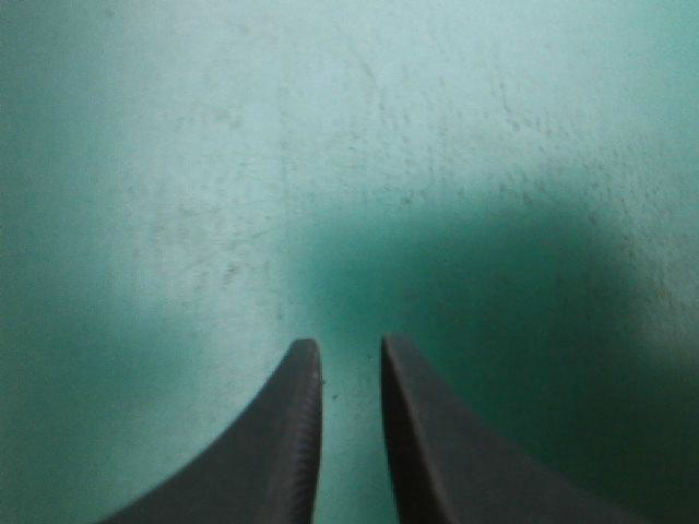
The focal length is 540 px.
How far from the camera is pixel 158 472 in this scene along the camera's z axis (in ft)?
0.858

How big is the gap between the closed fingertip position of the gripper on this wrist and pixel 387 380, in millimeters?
16

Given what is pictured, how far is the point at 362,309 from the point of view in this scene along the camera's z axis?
314 mm

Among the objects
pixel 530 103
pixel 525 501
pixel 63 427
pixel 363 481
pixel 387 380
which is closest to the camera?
pixel 525 501

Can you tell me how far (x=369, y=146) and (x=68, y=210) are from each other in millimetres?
169

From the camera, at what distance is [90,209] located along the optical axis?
0.864 feet

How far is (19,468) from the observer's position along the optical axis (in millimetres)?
239

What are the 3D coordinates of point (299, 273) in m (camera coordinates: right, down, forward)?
(-0.025, 0.022, 0.303)

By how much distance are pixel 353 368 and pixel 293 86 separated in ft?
0.549

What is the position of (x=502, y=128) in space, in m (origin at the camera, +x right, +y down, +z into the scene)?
(0.105, -0.072, 0.362)

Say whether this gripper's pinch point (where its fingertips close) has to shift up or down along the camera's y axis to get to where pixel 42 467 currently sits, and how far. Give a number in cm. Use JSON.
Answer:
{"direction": "down", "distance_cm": 7.2}

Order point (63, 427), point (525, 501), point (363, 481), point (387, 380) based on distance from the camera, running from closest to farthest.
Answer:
point (525, 501), point (387, 380), point (63, 427), point (363, 481)

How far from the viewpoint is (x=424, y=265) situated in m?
0.330

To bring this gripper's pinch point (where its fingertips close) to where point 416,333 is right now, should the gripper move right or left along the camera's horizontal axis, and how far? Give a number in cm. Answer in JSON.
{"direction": "right", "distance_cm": 4.1}

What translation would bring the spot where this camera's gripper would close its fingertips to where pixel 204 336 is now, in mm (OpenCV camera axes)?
(-74, 21, 158)

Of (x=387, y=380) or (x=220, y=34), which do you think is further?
(x=220, y=34)

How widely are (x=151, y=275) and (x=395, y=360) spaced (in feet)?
0.655

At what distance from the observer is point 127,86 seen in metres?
0.279

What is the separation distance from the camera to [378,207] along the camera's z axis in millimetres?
327

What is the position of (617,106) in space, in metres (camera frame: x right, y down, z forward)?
(0.193, -0.091, 0.386)

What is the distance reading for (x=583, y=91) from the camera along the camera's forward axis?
38.7 centimetres

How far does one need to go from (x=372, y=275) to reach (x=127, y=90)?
166mm

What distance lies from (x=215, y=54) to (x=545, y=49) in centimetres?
23.4

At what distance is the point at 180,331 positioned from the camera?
10.77 inches

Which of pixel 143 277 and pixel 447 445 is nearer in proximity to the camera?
pixel 447 445

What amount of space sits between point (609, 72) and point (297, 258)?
10.65 inches

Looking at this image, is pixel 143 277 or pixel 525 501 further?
pixel 143 277
